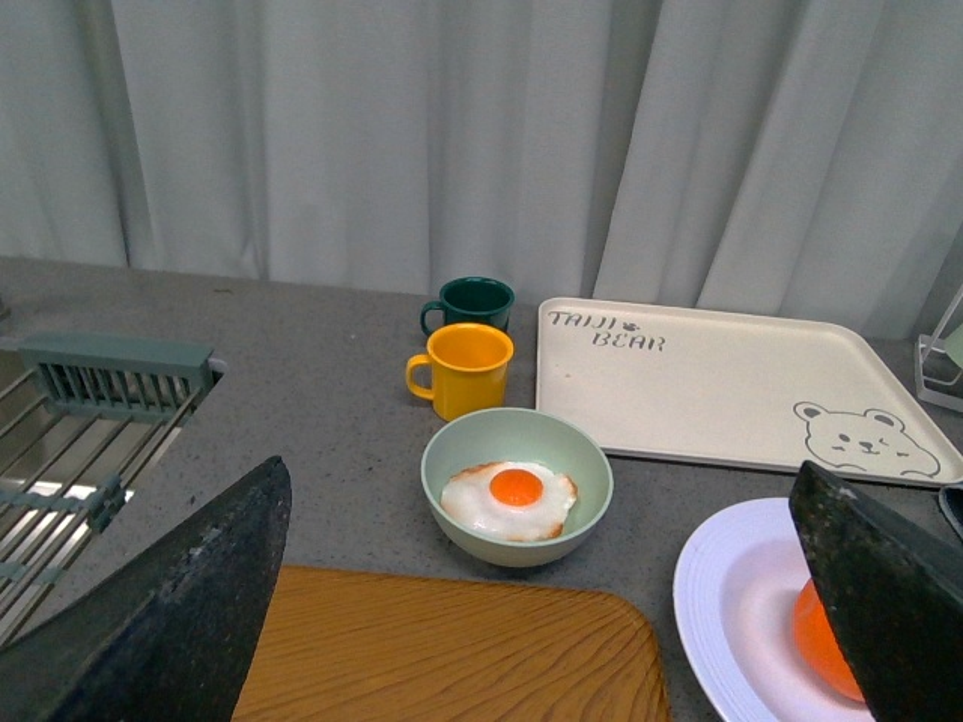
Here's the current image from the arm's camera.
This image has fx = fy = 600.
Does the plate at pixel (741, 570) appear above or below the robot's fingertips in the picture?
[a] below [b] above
a

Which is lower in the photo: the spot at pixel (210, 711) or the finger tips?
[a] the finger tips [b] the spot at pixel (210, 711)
b

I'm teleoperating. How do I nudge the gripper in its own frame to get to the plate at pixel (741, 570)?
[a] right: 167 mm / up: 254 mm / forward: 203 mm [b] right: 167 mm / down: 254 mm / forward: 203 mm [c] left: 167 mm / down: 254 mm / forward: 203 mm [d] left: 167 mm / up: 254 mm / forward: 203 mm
b

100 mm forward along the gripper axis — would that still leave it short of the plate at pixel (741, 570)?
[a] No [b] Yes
b

